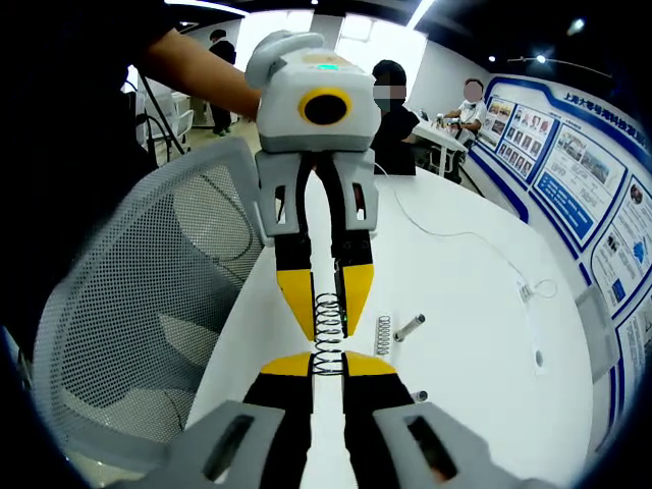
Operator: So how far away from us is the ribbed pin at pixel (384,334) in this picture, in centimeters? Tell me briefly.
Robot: 25.4 centimetres.
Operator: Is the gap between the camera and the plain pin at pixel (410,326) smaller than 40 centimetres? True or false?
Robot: true
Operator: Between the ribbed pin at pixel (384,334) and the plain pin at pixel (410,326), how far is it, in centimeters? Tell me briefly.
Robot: Best guess: 3.8 centimetres.
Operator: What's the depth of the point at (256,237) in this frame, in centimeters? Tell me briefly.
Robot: About 34.0 centimetres from the camera.
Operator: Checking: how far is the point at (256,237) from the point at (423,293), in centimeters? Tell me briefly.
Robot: Roughly 28.8 centimetres in a straight line.
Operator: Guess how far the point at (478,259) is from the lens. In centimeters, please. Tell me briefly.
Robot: Close to 41.9 centimetres.
